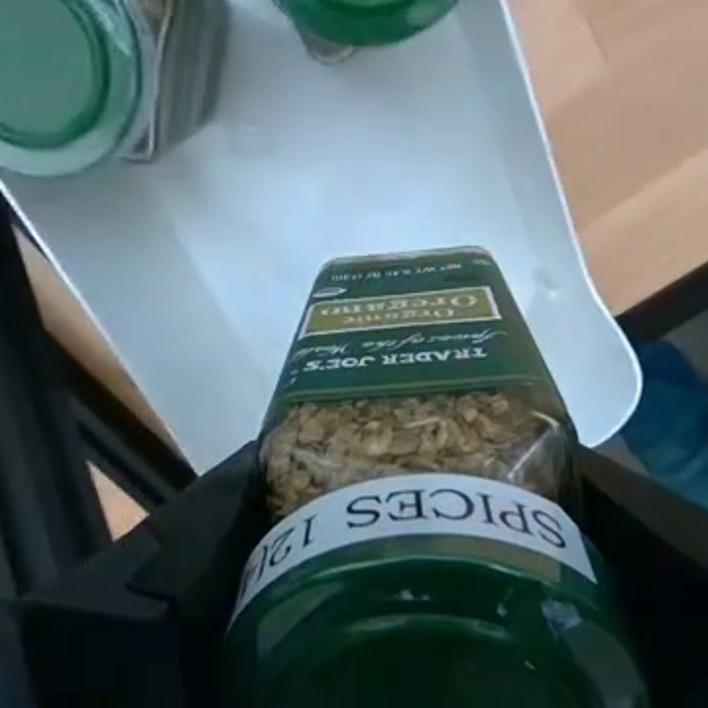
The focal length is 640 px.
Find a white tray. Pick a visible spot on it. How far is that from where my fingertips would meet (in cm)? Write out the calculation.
Where the fingertips would meet: pixel (400, 472), depth ≈ 11.0 cm
White tray: pixel (368, 156), depth ≈ 24.0 cm
Ahead = object depth - fingertip depth = 24.0 - 11.0 = 13.0 cm
Right of the fingertips ≈ 0.0 cm
Down from the fingertips ≈ -9.6 cm
Distance = sqrt(ahead^2 + right^2 + down^2) = sqrt(13.0^2 + 0.0^2 + (-9.6)^2) = 16.2 cm
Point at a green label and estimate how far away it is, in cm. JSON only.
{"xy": [412, 327], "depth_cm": 10.7}
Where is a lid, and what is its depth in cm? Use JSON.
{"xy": [28, 61], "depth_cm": 12.3}
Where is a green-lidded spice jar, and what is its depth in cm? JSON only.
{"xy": [425, 598], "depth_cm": 5.9}
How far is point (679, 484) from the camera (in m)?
0.764
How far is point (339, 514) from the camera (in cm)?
6.8
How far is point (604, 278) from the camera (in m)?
0.264
